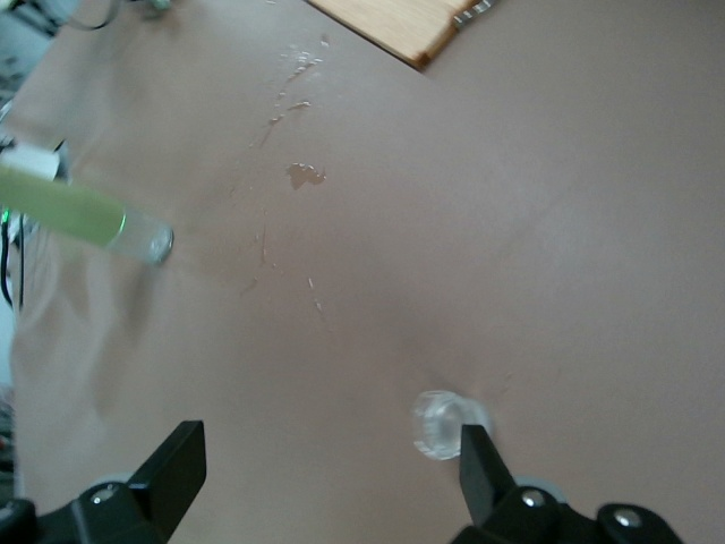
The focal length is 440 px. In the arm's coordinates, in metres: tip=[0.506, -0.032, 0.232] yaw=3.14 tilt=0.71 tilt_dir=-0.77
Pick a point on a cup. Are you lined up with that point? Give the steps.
Cup: at (441, 425)
Spot straight below the gripper: (505, 433)
Offset right in the image ≈ -0.055 m
Offset up in the image ≈ 0.008 m
Image right, in the arm's axes = (cos(yaw), sin(yaw)) = (cos(3.14), sin(3.14)) = (-1.000, 0.002)
Image up, in the arm's axes = (-sin(yaw), cos(yaw)) = (-0.002, -1.000)
Move = offset right × image right + offset up × image up = -0.055 × (-1.000, 0.002) + 0.008 × (-0.002, -1.000) = (0.055, -0.008) m
New position = tip + move = (0.506, -0.032) + (0.055, -0.008) = (0.561, -0.040) m
Length of the move = √(0.055² + (-0.008)²) = 0.056 m
Lined up (within 0.02 m)? 0.056 ≥ 0.02, so no
